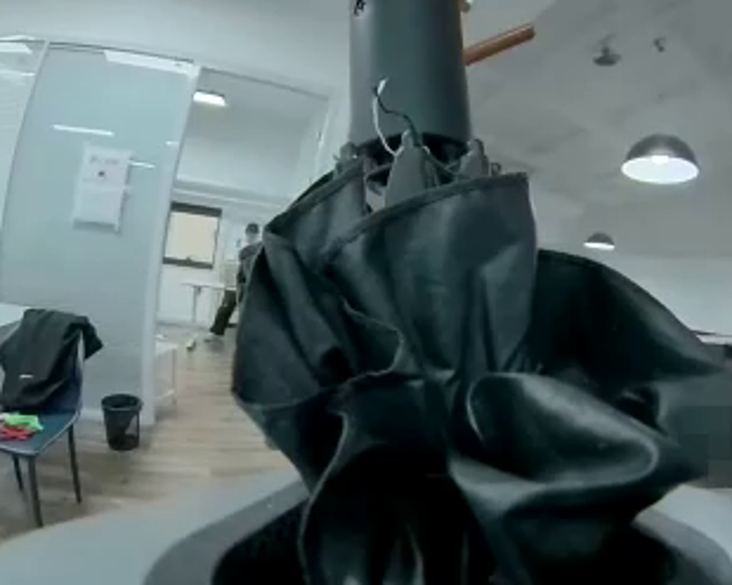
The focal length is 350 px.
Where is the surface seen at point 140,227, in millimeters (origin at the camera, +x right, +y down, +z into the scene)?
(-1445, -402, 2156)

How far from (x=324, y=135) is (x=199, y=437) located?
7.259 feet

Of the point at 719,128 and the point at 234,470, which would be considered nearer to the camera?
the point at 234,470

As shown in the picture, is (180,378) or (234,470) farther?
(180,378)

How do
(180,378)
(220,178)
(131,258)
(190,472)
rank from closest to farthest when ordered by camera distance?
1. (190,472)
2. (131,258)
3. (180,378)
4. (220,178)

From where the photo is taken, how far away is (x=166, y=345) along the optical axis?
2.66 metres

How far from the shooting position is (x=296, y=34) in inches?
90.07

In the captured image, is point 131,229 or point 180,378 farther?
point 180,378

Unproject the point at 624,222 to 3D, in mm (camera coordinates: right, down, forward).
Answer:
(4579, -1280, 5271)

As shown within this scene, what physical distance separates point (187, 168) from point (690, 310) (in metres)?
8.01

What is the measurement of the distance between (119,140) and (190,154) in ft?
9.43

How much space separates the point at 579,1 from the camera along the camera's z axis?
76.33 inches

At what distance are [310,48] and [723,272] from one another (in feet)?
20.69

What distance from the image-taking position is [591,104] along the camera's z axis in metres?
3.12

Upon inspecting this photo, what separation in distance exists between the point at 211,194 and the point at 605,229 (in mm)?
6798

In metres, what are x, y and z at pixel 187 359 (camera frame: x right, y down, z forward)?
(-1.937, 0.717, 3.769)

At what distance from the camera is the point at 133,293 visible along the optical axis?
2175mm

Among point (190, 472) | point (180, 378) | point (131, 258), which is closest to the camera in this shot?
point (190, 472)

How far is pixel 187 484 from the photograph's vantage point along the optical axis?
1730 millimetres

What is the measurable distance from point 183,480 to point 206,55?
8.568 ft

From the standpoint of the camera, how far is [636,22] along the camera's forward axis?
1.89m

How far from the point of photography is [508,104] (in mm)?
3635

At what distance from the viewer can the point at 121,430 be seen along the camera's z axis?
1.95 meters
